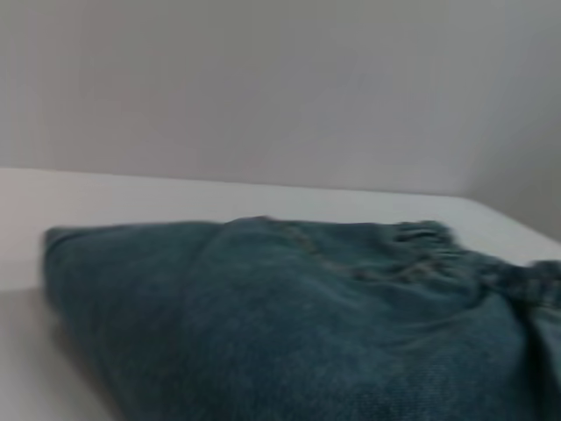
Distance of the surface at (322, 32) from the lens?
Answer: 46.4 cm
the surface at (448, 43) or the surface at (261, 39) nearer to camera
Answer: The surface at (261, 39)
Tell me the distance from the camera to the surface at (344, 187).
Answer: 58.3 cm
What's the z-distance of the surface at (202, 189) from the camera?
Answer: 44.8 cm
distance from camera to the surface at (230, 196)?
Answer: 45.6 cm
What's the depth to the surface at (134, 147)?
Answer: 41.3 cm
